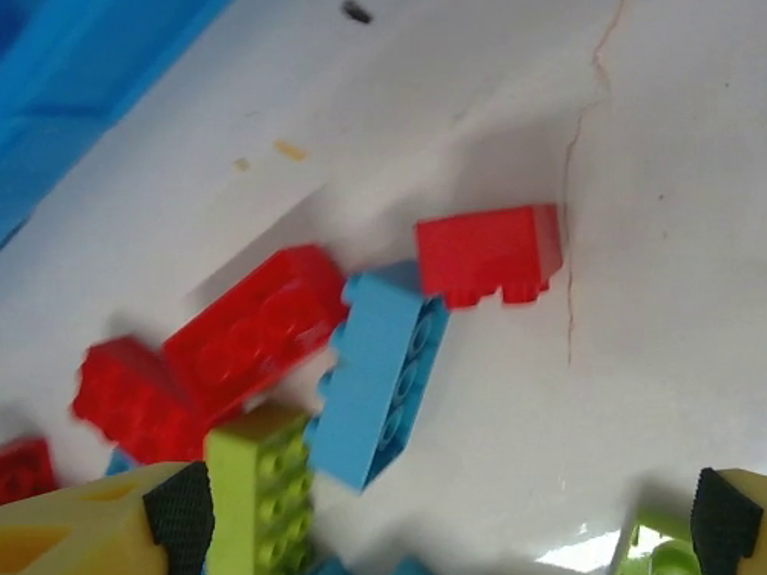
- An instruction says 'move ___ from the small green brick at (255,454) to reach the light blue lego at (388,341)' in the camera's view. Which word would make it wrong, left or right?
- left
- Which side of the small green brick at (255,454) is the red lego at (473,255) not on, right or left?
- left
